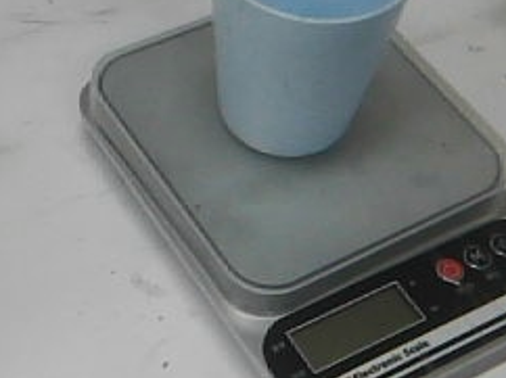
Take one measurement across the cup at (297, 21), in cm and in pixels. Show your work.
Real size ~ 6.6 cm
Opposite edges: (214, 21), (394, 21)
Apparent size = 394 - 214 = 180 px
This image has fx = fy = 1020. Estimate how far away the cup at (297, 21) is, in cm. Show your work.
Depth = focal length * real size / apparent size = 1020 * 6.6 / 180 = 37.4 cm
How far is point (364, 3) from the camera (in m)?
0.404
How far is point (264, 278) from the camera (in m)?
0.397
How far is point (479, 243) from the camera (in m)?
0.429
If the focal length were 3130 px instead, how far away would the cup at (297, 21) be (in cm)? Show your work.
Depth = focal length * real size / apparent size = 3130 * 6.6 / 180 = 114.8 cm
